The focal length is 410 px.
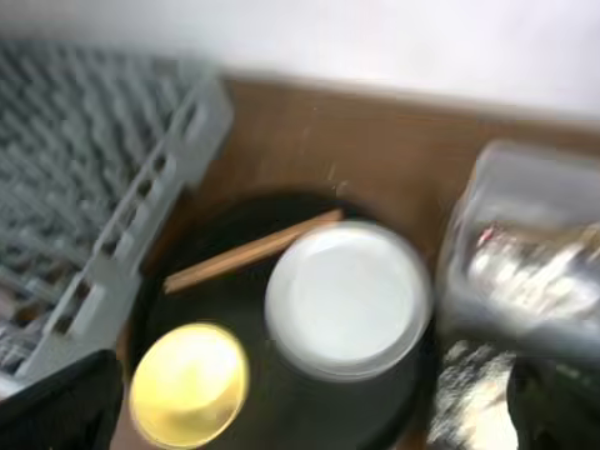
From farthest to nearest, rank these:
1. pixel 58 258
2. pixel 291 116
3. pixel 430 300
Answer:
1. pixel 291 116
2. pixel 58 258
3. pixel 430 300

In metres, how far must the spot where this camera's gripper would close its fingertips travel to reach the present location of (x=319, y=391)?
0.366

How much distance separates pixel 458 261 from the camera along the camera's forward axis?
1.505 ft

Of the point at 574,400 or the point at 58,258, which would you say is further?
the point at 58,258

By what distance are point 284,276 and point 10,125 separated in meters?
0.531

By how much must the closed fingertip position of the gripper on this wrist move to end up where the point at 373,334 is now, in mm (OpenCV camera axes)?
(78, 86, 350)

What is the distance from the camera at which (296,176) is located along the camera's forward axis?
0.566 meters

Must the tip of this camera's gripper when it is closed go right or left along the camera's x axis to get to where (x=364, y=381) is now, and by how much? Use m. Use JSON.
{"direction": "right", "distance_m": 0.066}

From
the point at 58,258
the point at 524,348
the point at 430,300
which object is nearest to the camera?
the point at 524,348

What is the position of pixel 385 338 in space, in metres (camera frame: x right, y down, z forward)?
(0.094, 0.123, 0.439)

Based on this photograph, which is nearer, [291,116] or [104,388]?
[104,388]

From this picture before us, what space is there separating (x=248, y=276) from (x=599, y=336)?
1.253 ft

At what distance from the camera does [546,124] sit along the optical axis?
53.8 cm

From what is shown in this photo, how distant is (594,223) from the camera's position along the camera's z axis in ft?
1.498

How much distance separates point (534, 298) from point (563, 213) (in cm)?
12.6

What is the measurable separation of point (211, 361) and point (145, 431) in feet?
0.299

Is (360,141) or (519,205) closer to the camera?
(519,205)

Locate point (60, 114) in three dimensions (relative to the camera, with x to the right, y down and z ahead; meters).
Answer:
(-0.384, -0.178, 0.658)

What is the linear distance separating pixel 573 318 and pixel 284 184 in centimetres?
37.2

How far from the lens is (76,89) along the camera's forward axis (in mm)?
676

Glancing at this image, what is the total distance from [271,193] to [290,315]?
172 mm

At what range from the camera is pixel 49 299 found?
0.522 metres

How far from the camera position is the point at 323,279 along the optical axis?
1.592 feet

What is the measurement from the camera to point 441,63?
56.2 cm

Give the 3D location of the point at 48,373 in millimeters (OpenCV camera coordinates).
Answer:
(-249, 146, 406)

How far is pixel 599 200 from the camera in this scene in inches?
17.90

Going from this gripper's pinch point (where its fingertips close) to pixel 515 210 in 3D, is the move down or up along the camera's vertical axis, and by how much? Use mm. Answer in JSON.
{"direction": "up", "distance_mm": 52}
